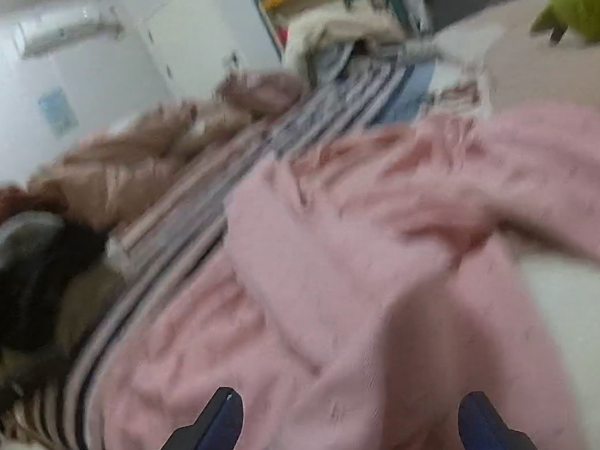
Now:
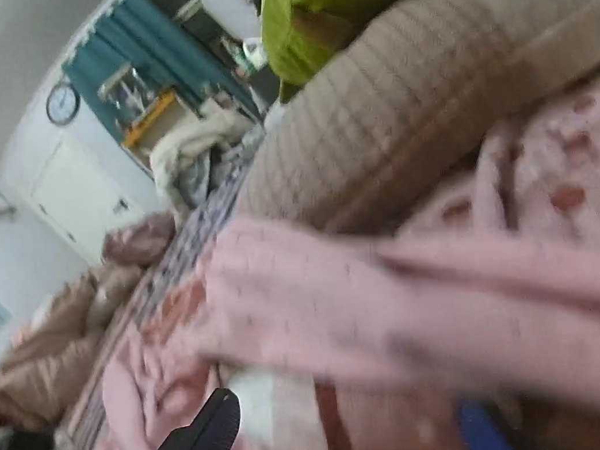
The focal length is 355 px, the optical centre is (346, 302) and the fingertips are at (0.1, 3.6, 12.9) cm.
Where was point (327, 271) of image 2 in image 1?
out of view
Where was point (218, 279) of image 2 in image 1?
[534, 151]
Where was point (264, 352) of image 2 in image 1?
out of view
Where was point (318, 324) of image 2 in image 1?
out of view
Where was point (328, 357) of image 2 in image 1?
out of view
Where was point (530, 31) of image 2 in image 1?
out of view
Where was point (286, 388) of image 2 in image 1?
out of view
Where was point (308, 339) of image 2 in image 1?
out of view
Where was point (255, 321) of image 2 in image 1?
[596, 212]
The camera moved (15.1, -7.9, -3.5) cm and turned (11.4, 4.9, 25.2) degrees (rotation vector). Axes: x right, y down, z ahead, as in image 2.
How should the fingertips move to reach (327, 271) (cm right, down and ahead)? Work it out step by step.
In image 1: out of view, so can't triangulate
Depth by eye ≈ 14.2 cm
Right of the camera = (x - centre x) × depth / focal length = (327 - 346) × 14.2 / 355 = -0.8 cm
Down from the camera = (y - centre y) × depth / focal length = (271 - 302) × 14.2 / 355 = -1.2 cm
From the fingertips = (right, down, depth) - fingertips = (-0.8, -1.2, 14.2) - (0.1, 3.6, 12.9) = (-0.9, -4.8, 1.3) cm
Would the fingertips close on that exact spot? no
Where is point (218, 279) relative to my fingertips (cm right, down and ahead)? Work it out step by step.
In image 1: (534, 151)
Lens distortion: too large to triangulate
Depth by eye ≈ 24.5 cm
Right of the camera ≈ -9.3 cm
Down from the camera ≈ -1.7 cm
From the fingertips = (right, down, depth) - fingertips = (-9.3, -1.7, 24.5) - (0.1, 3.6, 12.9) = (-9.4, -5.3, 11.6) cm
Would the fingertips close on that exact spot? no
